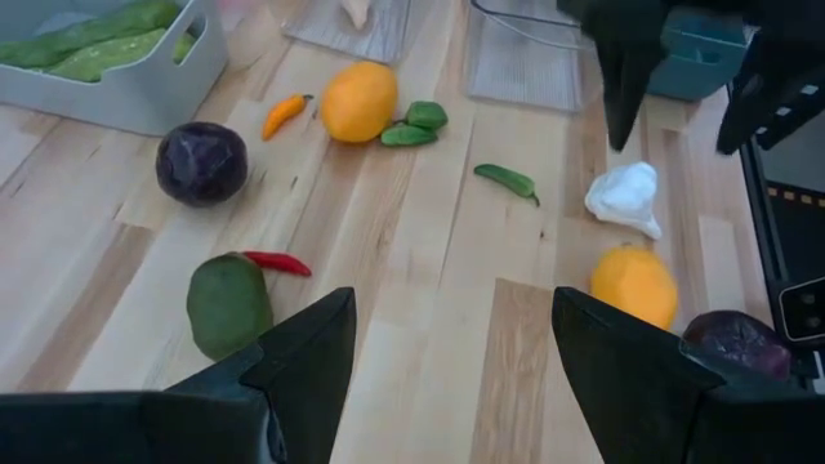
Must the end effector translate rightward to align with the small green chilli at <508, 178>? yep
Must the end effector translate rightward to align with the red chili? nope
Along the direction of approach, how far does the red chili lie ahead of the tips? Still 0.189 metres.
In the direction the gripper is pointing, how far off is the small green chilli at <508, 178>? I'd say 0.266 metres.
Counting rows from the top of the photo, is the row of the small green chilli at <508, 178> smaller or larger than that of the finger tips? The row number is smaller for the small green chilli at <508, 178>.
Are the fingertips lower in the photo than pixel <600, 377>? Nope.
